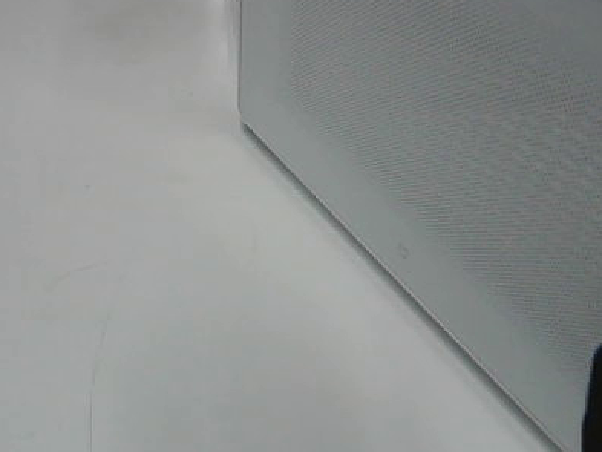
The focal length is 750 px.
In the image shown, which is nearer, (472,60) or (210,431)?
(472,60)

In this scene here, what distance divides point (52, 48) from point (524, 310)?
1.396 ft

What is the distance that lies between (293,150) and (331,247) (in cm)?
6.9

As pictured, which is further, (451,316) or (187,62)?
(187,62)

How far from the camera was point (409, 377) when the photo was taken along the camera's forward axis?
42.2 cm

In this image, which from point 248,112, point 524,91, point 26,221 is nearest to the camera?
point 524,91

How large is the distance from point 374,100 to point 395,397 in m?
0.161

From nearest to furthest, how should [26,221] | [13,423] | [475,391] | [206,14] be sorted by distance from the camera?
1. [13,423]
2. [475,391]
3. [26,221]
4. [206,14]

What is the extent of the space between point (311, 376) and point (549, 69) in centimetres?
20.7

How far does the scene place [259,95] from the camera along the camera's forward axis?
1.657 ft

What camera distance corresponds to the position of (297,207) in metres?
0.504

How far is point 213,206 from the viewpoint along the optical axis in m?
0.500

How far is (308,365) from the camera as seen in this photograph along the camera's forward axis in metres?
0.423

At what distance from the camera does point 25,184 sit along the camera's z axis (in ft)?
1.646

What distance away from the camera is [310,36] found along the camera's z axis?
0.428m

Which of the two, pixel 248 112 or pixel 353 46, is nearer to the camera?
pixel 353 46

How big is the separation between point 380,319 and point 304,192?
4.44 inches

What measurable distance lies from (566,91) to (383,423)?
0.197 meters

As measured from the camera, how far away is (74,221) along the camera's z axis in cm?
48.3

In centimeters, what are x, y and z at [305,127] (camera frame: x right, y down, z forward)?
(0.3, -6.1, 47.1)

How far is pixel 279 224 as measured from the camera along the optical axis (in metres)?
0.492

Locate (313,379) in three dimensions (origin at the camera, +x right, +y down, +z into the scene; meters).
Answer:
(0.007, 0.085, 0.417)

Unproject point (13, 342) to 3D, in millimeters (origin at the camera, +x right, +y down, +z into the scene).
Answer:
(-161, 65, 420)
